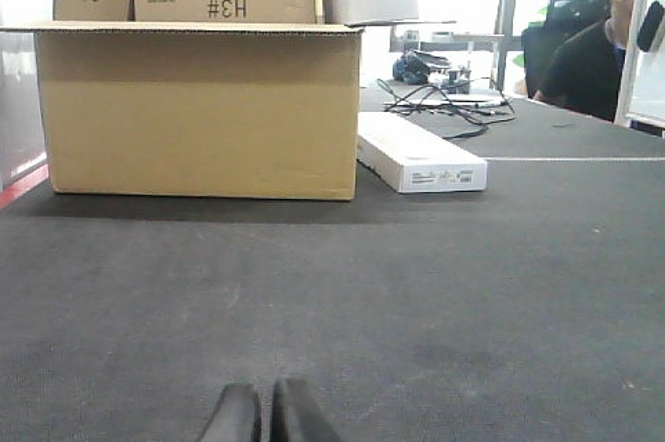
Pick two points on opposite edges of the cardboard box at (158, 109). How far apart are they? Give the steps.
Actual size ~ 43.7 cm
Opposite edges: (42, 108), (357, 112)
Apparent size = sqrt((357 - 42)**2 + (112 - 108)**2) = 315 px
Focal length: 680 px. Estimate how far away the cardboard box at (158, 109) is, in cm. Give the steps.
Depth = focal length * actual size / apparent size = 680 * 43.7 / 315 = 94.3 cm
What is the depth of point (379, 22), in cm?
84.8
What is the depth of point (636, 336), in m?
0.570
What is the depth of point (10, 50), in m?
1.135
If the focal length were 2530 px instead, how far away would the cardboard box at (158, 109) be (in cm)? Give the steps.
Depth = focal length * actual size / apparent size = 2530 * 43.7 / 315 = 351.0 cm
